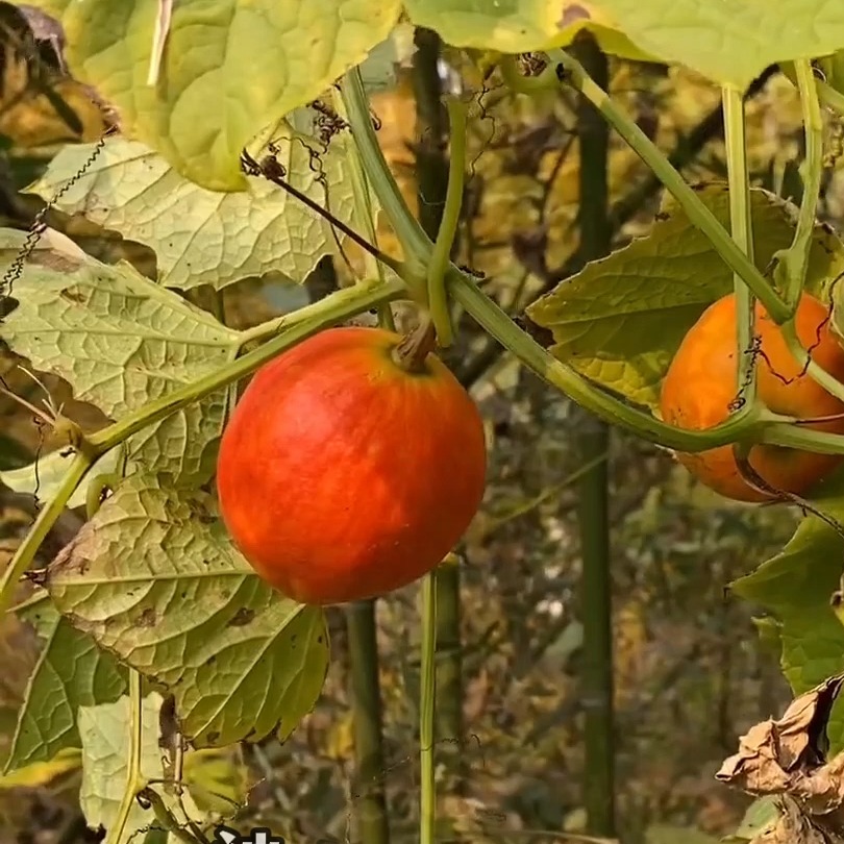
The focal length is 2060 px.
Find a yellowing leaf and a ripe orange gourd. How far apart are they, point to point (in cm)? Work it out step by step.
Yellowing leaf: at (213, 215), depth ≈ 94.9 cm
Ripe orange gourd: at (350, 467), depth ≈ 73.9 cm
Gap in the image plane ≈ 14.0 cm
Depth gap = 94.9 - 73.9 = 21.0 cm
Total distance = √(gap in the image plane² + depth gap²) = √(14.0² + 21.0²) = 25.2 cm
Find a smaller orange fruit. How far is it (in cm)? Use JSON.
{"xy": [775, 391], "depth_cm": 78.4}
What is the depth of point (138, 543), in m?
0.835
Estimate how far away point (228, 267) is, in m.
0.938
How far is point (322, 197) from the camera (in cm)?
96.2
